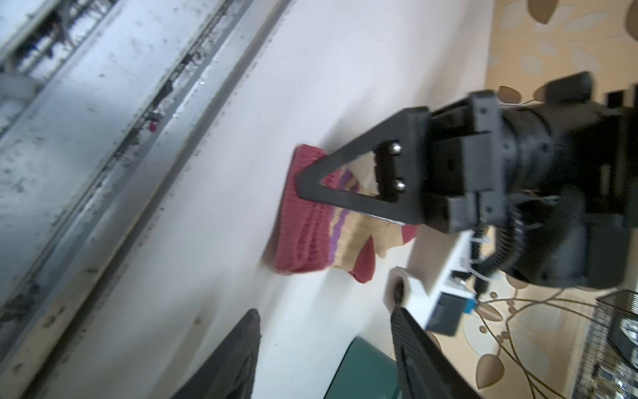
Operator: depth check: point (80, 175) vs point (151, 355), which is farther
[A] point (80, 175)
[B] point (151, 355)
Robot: B
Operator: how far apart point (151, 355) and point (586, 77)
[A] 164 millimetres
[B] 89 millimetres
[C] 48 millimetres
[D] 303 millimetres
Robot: D
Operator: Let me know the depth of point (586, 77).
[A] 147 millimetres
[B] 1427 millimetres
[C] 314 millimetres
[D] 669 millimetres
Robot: A
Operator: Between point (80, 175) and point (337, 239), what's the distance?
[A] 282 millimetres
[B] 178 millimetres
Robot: B
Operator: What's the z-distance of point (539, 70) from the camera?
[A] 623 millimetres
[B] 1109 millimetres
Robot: A
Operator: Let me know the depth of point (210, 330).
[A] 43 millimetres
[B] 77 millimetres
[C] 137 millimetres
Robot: C
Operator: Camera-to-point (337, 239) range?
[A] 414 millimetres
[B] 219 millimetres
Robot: B
